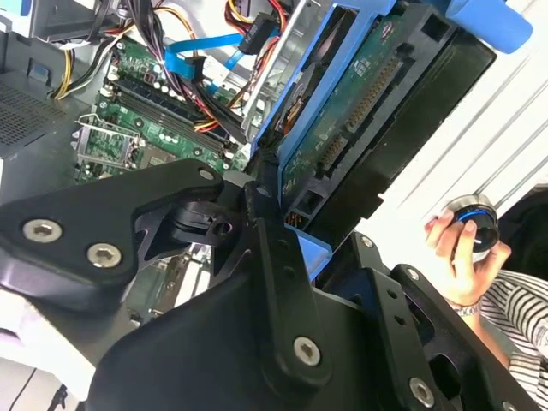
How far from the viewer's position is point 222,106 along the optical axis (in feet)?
1.058

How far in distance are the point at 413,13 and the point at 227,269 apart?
90 mm

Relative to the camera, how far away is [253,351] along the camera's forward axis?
0.215 ft

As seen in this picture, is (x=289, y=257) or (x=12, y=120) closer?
(x=289, y=257)

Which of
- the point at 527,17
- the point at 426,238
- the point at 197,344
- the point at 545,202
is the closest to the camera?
the point at 197,344

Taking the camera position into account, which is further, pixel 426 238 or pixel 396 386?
pixel 426 238

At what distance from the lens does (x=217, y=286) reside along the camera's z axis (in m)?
0.078

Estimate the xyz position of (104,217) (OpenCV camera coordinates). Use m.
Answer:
(-0.036, 0.003, 0.073)

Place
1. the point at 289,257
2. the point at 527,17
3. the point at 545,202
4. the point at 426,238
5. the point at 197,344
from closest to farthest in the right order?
the point at 197,344 → the point at 289,257 → the point at 527,17 → the point at 426,238 → the point at 545,202

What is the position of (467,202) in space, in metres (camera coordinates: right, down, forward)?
(0.261, -0.002, 0.451)

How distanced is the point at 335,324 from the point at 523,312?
77.0cm

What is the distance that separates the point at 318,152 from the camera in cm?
11.4

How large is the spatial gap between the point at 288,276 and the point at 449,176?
437mm

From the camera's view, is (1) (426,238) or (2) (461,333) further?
(1) (426,238)

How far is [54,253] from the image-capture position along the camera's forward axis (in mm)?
61

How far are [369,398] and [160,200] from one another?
0.066 metres

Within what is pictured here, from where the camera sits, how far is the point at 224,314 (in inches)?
2.76

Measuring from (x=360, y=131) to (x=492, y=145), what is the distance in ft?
1.338

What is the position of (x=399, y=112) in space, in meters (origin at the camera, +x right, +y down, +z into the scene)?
(0.037, -0.026, 0.097)

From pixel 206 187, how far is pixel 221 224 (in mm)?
12

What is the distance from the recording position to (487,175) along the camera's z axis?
1.455ft

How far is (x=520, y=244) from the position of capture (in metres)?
0.664

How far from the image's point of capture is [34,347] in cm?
6.4
